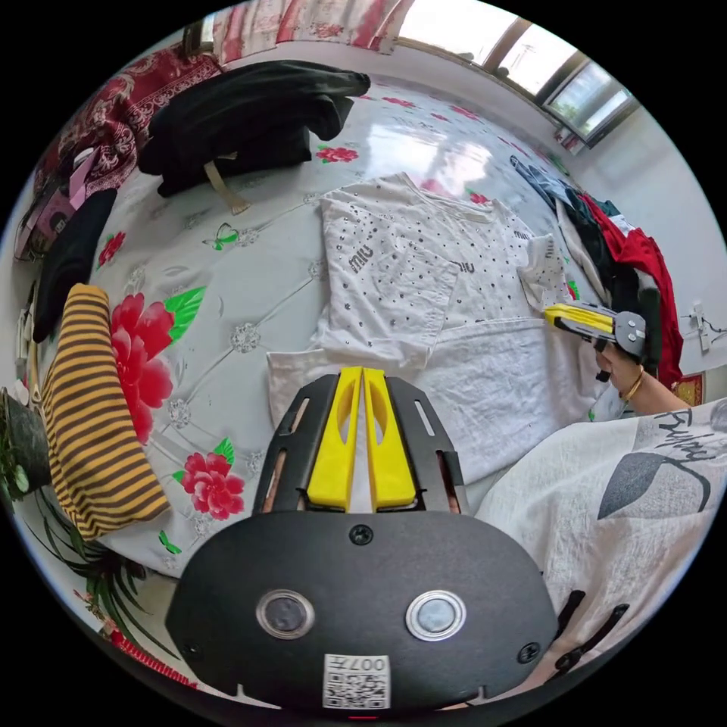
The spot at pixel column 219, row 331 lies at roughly 0.280m from the camera.
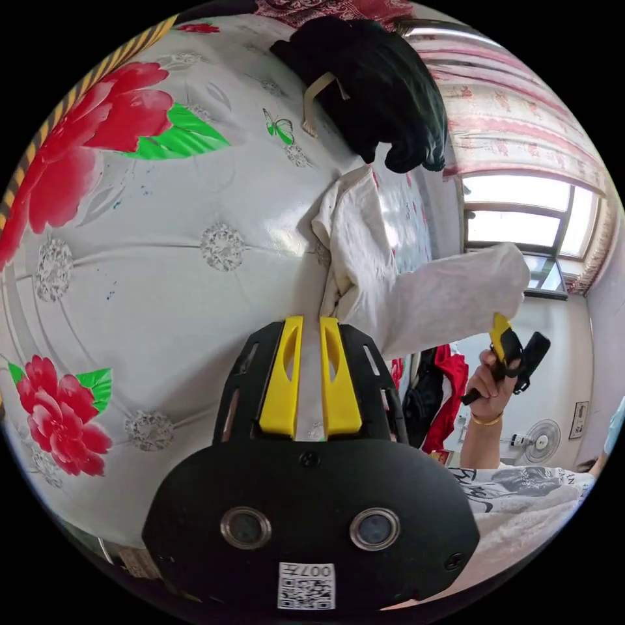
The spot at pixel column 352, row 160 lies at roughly 0.356m from the camera.
